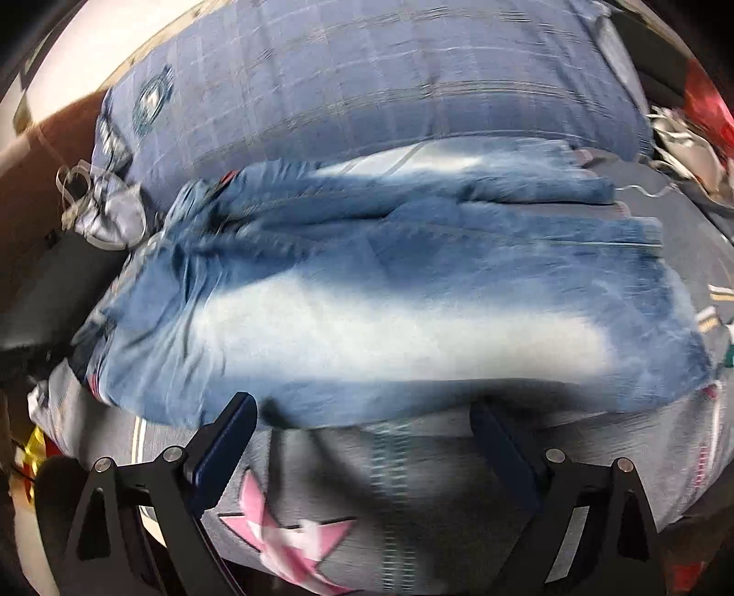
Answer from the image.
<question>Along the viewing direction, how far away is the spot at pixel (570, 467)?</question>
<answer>approximately 57 mm</answer>
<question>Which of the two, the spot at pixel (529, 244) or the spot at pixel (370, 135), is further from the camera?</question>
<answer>the spot at pixel (370, 135)</answer>
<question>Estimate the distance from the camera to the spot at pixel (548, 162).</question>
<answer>approximately 242 mm</answer>
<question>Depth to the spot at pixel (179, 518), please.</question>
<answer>approximately 41 mm</answer>
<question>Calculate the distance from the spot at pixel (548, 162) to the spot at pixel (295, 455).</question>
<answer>approximately 375 mm</answer>
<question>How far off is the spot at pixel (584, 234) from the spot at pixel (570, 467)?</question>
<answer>approximately 185 mm</answer>
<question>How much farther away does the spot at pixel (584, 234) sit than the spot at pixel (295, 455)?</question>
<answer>approximately 30 mm</answer>
